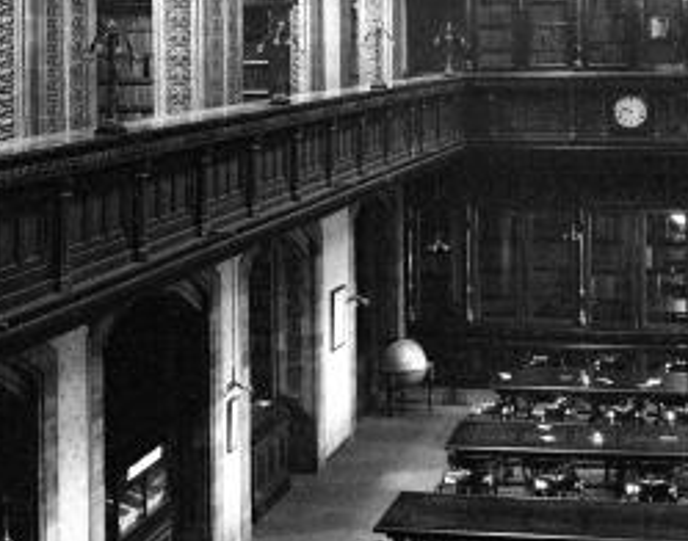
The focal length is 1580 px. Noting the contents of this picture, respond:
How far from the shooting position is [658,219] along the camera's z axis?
24250mm

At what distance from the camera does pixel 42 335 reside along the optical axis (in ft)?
29.2

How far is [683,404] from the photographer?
21.8 meters

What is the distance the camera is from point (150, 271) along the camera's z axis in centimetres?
1036

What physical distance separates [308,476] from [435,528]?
588 cm

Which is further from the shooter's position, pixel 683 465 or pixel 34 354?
pixel 683 465

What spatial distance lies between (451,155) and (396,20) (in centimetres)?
367

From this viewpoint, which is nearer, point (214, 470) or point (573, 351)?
point (214, 470)

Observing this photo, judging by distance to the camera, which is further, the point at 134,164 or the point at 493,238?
the point at 493,238

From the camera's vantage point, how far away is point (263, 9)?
1805 centimetres

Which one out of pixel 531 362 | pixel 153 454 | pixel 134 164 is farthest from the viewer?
pixel 531 362

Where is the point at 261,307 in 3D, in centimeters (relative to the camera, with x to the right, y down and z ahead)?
(-104, 46, 2028)

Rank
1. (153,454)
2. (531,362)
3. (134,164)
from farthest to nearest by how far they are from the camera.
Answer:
(531,362) → (153,454) → (134,164)

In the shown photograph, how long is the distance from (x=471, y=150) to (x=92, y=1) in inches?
416

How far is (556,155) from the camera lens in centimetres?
2375

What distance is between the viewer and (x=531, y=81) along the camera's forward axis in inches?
907

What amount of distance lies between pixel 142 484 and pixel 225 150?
470cm

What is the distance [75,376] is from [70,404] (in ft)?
0.79

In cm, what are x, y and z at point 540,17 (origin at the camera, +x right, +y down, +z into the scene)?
(320, -412, 2548)

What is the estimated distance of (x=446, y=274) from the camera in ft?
81.9

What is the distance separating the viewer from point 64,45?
13.0 m

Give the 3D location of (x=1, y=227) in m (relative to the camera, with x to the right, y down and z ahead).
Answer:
(-1.81, -0.23, 8.51)

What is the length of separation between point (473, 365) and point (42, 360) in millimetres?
13067
